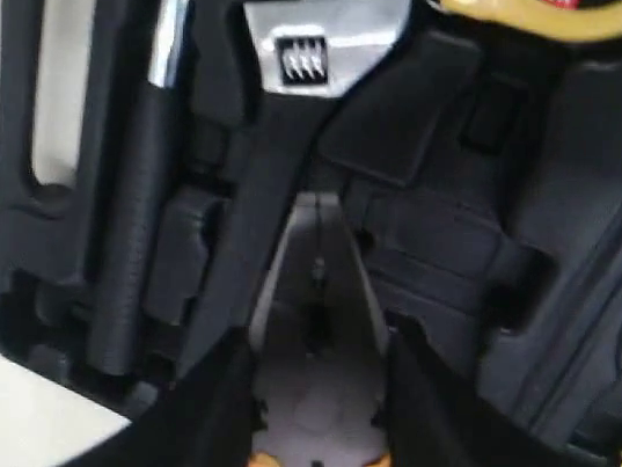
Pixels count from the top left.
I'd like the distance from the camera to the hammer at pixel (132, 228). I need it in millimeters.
222 millimeters

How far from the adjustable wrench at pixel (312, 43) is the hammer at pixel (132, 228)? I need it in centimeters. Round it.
10 centimeters

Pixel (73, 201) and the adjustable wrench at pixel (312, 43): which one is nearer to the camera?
the adjustable wrench at pixel (312, 43)

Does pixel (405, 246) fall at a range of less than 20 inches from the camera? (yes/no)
yes

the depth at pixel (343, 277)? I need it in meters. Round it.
0.11 meters

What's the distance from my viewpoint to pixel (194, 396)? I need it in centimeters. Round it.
9 centimeters

